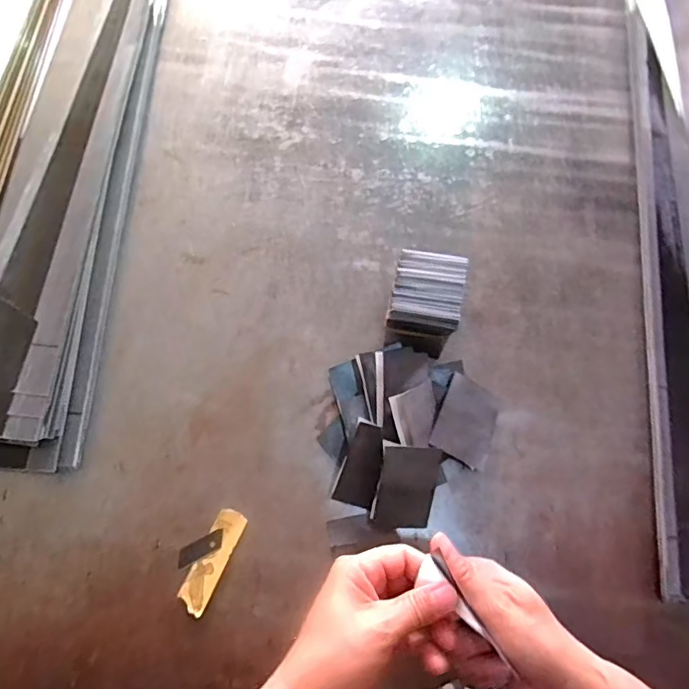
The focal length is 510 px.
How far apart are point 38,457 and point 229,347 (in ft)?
0.687

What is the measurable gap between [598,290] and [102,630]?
61.2 centimetres

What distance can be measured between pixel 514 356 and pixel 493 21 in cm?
48.7

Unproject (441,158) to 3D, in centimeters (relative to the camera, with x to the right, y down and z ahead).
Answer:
(12.1, -23.2, 63.7)

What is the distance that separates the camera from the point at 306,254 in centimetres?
58.8

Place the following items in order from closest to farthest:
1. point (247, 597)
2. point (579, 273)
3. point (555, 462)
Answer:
1. point (247, 597)
2. point (555, 462)
3. point (579, 273)

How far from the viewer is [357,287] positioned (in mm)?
577

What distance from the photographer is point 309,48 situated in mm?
684

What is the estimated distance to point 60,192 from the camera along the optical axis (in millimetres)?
571

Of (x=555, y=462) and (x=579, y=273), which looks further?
(x=579, y=273)

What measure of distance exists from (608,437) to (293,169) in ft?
1.540

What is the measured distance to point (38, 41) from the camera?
66.3cm

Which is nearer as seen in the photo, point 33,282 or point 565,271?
point 33,282

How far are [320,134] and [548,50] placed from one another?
33.2cm

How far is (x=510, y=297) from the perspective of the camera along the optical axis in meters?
0.582

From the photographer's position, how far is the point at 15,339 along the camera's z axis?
50.9cm

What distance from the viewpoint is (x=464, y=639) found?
1.092ft

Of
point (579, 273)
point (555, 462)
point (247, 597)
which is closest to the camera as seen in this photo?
point (247, 597)

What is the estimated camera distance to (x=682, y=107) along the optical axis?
2.138 ft

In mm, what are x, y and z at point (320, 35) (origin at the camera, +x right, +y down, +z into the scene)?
(-33, -419, 691)

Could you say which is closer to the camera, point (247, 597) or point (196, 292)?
point (247, 597)

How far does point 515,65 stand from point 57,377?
2.231 feet

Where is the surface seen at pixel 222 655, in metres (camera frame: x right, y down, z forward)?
(-0.109, 0.277, 0.455)
